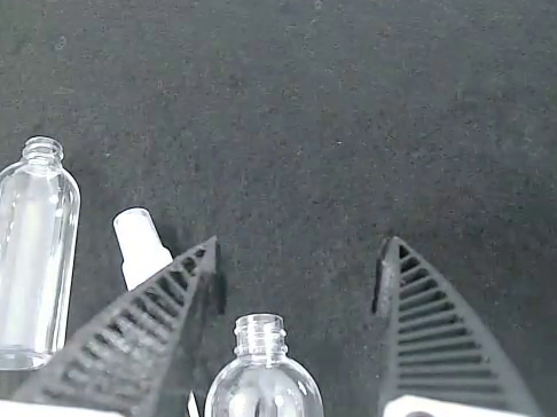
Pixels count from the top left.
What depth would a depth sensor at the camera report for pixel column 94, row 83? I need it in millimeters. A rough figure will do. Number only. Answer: 292
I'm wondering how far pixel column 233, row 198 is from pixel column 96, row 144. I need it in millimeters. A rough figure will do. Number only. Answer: 88
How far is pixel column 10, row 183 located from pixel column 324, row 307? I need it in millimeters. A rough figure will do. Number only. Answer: 158
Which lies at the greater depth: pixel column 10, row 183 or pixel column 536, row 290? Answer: pixel column 10, row 183
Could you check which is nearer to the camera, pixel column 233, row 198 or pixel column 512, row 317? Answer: pixel column 512, row 317
